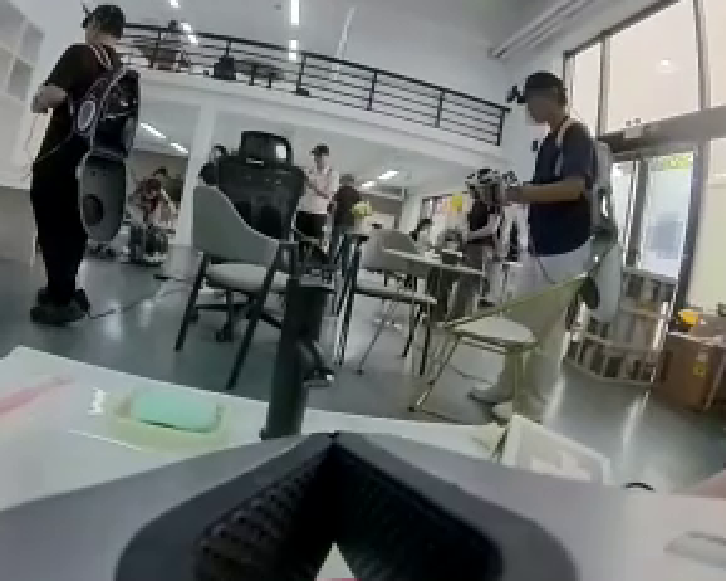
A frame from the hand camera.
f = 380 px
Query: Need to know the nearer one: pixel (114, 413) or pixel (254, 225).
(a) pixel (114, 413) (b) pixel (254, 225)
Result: a
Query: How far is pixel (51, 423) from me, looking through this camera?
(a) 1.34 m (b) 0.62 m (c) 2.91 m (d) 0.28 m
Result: d
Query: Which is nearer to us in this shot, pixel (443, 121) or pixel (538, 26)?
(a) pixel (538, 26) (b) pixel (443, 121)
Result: a
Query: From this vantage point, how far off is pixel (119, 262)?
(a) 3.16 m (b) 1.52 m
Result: a
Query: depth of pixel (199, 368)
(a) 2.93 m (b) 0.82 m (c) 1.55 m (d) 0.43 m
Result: c
